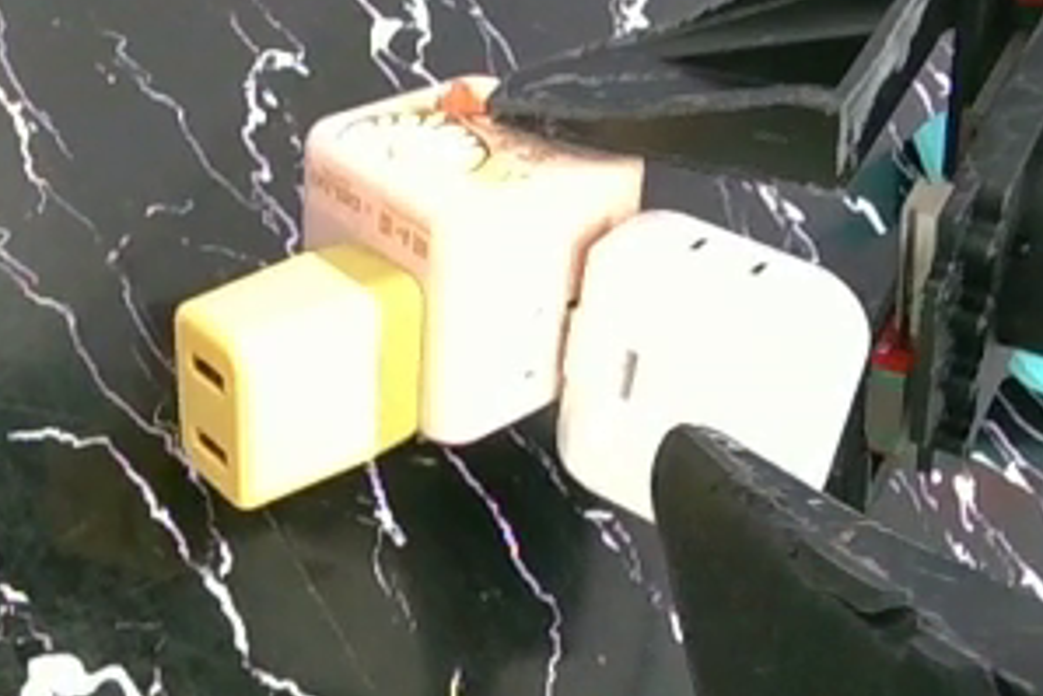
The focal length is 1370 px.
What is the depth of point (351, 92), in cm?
37.9
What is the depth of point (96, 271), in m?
0.303
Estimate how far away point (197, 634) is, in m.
0.273
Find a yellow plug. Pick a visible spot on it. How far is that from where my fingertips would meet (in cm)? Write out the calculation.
Where the fingertips would meet: at (320, 470), depth ≈ 14.9 cm
Yellow plug: at (299, 358), depth ≈ 25.8 cm
Ahead = object depth - fingertip depth = 25.8 - 14.9 = 10.9 cm
Right of the fingertips ≈ -0.5 cm
Down from the fingertips ≈ -0.7 cm
Total distance = √(ahead² + right² + down²) = √(10.9² + (-0.5)² + (-0.7)²) = 10.9 cm
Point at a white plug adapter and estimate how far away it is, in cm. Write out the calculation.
Position in the image: (491, 211)
Edges: (307, 192), (570, 306)
Span in pixels = √((570 - 307)² + (306 - 192)²) = 287 px
True span ≈ 5.9 cm
Depth = focal length × true span / span in pixels = 1370 × 5.9 / 287 = 28.2 cm
